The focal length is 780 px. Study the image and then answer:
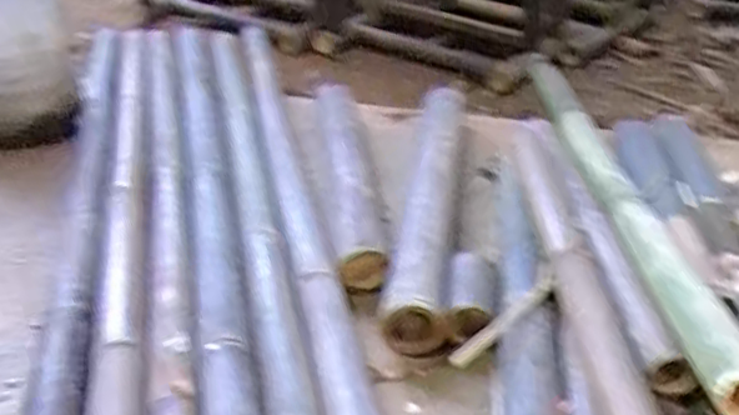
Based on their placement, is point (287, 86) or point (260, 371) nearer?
point (260, 371)

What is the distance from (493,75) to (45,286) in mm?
1404

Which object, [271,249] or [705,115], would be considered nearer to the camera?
[271,249]

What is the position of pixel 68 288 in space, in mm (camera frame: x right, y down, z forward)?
(-402, 107, 1036)

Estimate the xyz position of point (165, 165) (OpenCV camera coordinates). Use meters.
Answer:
(-0.339, -0.069, 1.289)

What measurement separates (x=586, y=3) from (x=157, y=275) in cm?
170.5

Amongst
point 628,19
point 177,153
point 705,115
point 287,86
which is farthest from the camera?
point 628,19

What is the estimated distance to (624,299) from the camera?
93.0cm

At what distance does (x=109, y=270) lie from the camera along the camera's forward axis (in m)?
1.03

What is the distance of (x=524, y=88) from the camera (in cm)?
218.4

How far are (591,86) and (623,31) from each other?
0.28 metres

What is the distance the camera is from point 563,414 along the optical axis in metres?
0.83

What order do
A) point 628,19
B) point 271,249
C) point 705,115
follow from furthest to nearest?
point 628,19 > point 705,115 > point 271,249

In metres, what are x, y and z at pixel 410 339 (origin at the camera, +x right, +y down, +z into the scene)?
(0.051, 0.165, 0.974)

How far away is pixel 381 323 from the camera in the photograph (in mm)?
979

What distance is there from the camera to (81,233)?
1107 millimetres

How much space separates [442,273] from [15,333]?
57.4 centimetres

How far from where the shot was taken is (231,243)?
3.643 ft

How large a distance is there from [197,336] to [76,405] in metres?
0.16

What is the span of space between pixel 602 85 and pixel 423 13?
0.61m

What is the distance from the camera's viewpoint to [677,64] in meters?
2.29

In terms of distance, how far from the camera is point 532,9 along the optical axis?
2307 mm

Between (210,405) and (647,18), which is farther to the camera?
(647,18)
